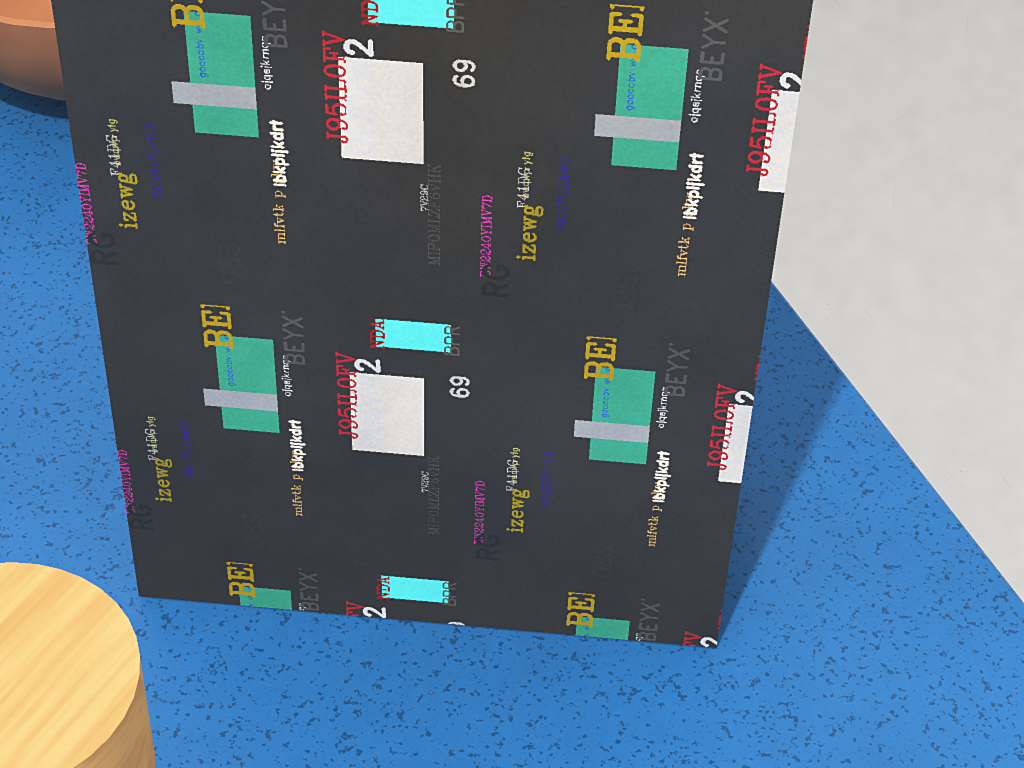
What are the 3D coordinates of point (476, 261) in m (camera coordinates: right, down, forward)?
(-0.007, -0.025, 0.431)

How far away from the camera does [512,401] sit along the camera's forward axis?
1.501 feet

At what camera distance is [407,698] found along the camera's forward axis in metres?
0.496

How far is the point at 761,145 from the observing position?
40.4cm

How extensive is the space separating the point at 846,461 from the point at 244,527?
6.54 inches

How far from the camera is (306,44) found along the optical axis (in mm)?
397

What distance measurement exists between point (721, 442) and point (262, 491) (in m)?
0.108

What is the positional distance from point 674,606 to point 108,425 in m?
0.165

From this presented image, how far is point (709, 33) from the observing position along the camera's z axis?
0.387 metres

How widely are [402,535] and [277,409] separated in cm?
4.7

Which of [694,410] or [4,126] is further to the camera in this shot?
[4,126]

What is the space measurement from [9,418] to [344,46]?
0.207 metres

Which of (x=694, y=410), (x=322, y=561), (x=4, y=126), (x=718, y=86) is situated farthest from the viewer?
(x=4, y=126)

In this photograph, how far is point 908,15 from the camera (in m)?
2.255

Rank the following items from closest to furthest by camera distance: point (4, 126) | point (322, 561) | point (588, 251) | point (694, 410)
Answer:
1. point (588, 251)
2. point (694, 410)
3. point (322, 561)
4. point (4, 126)

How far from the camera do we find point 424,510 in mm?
484

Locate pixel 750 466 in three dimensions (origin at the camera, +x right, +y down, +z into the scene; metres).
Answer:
(0.064, 0.022, 0.555)

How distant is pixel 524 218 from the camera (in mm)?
422

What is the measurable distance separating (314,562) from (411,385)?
6.6cm

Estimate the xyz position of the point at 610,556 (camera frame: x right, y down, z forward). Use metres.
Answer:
(0.023, 0.041, 0.489)

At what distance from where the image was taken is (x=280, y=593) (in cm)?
51.0
